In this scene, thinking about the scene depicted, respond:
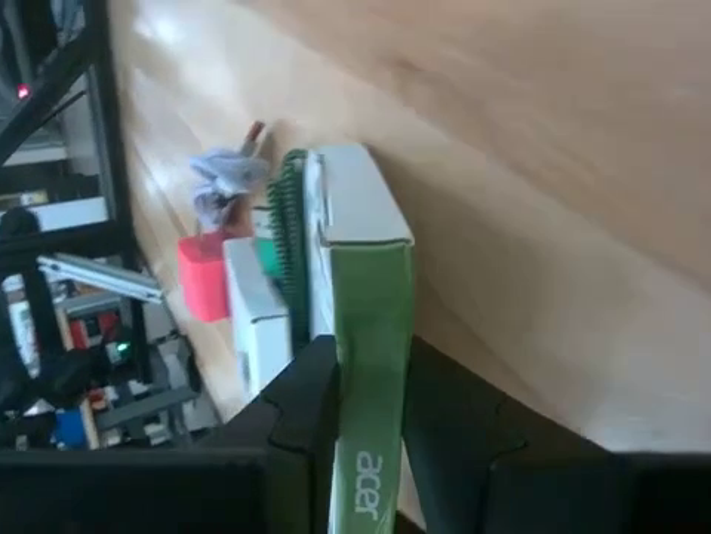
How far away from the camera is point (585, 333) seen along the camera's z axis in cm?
10.6

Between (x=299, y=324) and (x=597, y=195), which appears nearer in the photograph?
(x=597, y=195)

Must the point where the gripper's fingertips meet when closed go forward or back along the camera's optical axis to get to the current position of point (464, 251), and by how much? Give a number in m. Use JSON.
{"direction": "forward", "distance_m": 0.021}

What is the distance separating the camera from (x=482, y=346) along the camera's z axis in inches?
5.22

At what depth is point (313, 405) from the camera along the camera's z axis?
70 millimetres

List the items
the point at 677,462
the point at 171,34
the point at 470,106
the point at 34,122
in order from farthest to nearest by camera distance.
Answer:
the point at 34,122 > the point at 171,34 > the point at 470,106 > the point at 677,462

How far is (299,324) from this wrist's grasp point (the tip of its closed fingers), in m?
0.074

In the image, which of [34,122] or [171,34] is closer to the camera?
[171,34]

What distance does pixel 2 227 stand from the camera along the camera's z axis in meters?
0.507

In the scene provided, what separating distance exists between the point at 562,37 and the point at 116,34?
438mm

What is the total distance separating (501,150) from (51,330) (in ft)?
2.454

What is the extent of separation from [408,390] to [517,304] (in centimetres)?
4.2

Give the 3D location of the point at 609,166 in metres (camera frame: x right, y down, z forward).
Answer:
(0.048, -0.019, 0.094)

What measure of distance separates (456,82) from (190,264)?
174 mm

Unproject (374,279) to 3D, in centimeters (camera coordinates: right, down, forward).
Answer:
(0.3, 0.2, 8.2)

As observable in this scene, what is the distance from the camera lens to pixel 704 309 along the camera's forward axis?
8.7cm

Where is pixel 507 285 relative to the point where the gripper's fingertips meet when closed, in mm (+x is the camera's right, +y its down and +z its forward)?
(35, -15, 11)

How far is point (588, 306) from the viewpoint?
10.4 cm

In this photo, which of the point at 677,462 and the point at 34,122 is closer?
the point at 677,462

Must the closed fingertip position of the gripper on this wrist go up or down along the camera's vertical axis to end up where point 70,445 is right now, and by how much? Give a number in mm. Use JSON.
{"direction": "down", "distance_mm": 217}

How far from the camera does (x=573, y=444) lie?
0.202ft

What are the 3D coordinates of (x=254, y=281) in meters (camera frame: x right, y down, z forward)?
(-0.044, 0.006, 0.202)

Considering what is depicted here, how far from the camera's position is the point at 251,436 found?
6.0cm

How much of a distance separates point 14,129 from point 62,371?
0.359 meters

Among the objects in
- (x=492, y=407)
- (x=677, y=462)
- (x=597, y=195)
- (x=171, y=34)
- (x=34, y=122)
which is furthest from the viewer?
(x=34, y=122)

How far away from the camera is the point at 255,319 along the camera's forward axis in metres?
0.178

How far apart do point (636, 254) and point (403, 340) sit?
0.047 meters
